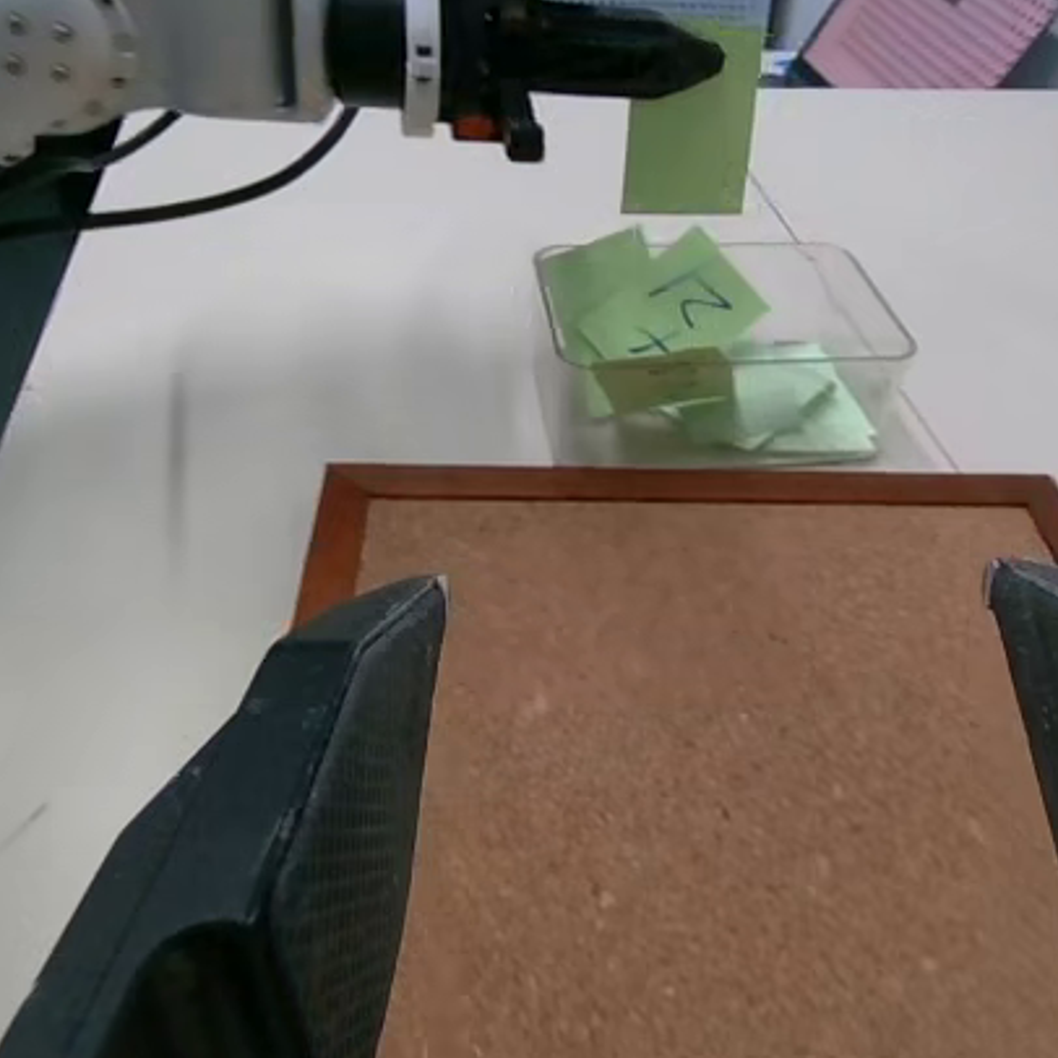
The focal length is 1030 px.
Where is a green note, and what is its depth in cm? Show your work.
Position in the image: (689, 115)
Opposite edges: (629, 111), (751, 122)
Apparent size = √((751 - 629)² + (122 - 111)²) = 122 px
Actual size ≈ 4.7 cm
Depth = focal length × actual size / apparent size = 1030 × 4.7 / 122 = 39.7 cm
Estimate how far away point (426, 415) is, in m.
0.419
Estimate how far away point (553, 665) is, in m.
0.322
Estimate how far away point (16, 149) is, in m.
0.310
